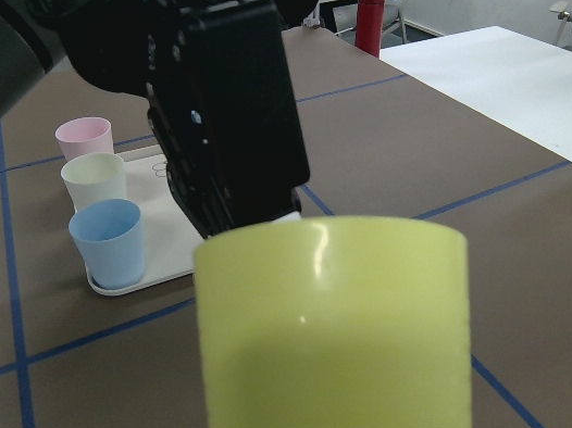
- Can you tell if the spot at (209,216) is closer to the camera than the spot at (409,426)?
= no
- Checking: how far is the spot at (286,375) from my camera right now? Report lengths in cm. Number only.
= 11.2
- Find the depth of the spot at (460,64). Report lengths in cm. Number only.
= 138.4
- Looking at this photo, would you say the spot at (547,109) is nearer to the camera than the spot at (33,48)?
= no
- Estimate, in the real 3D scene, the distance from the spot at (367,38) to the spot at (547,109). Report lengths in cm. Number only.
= 45.2
